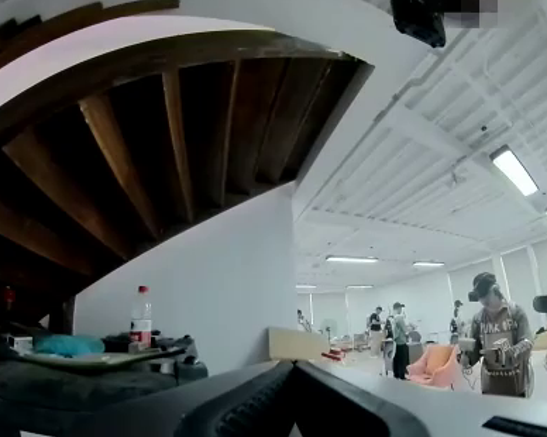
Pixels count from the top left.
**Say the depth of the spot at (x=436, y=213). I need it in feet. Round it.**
9 ft

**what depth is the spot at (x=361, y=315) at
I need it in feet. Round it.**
15 ft

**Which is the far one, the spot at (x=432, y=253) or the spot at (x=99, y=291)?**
the spot at (x=432, y=253)

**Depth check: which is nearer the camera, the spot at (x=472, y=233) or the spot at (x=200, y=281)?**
the spot at (x=200, y=281)

